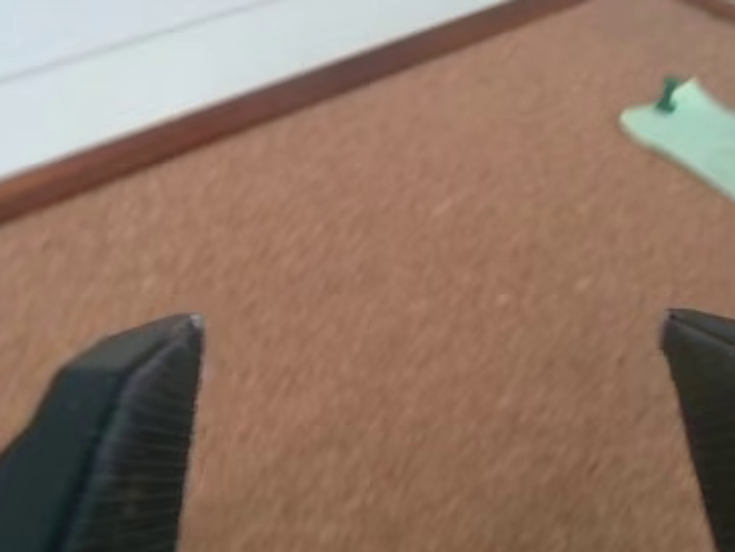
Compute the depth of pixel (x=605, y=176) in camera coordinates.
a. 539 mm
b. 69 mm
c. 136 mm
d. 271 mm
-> d.
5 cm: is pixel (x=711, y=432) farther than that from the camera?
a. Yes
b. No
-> a.
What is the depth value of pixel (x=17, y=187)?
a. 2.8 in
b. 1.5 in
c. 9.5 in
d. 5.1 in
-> c.
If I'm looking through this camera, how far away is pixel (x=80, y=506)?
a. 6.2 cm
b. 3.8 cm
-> a.
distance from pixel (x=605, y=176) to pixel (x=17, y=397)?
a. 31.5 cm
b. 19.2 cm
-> b.
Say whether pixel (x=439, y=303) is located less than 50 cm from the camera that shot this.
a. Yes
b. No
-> a.
